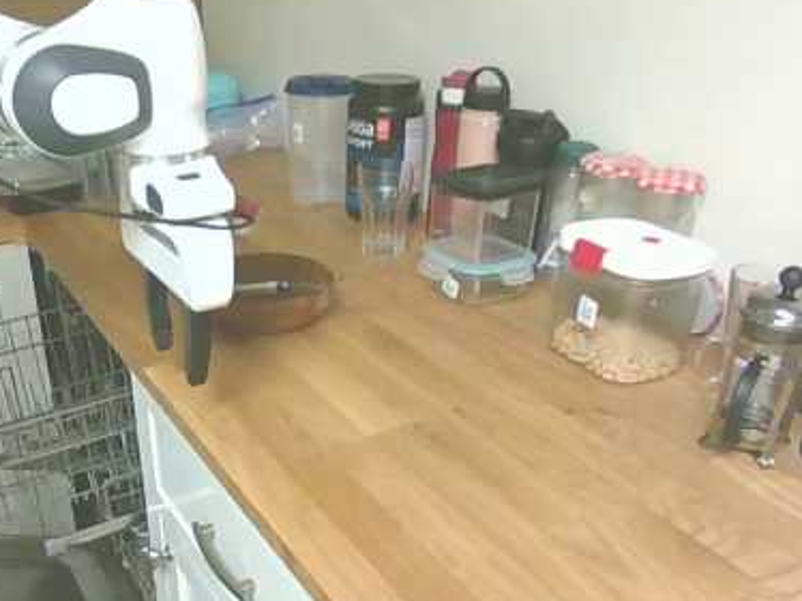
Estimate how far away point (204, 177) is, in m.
0.722
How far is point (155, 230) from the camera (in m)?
0.779
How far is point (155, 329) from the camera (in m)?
0.871
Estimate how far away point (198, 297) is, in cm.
71.9
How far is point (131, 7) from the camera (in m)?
0.658
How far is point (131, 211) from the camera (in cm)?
83.0
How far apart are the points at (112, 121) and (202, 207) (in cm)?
9.8
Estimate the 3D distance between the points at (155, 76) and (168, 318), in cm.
26.6
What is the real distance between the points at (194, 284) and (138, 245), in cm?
14.5
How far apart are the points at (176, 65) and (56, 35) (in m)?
0.097
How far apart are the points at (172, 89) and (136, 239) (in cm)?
18.1
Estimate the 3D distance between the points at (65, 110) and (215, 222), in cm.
14.9
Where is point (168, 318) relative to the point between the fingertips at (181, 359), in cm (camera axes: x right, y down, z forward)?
-1.6, -4.3, 1.9
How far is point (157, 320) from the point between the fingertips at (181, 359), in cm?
5.0
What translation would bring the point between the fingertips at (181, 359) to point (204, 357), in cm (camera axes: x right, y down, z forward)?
2.9, -0.1, -4.8
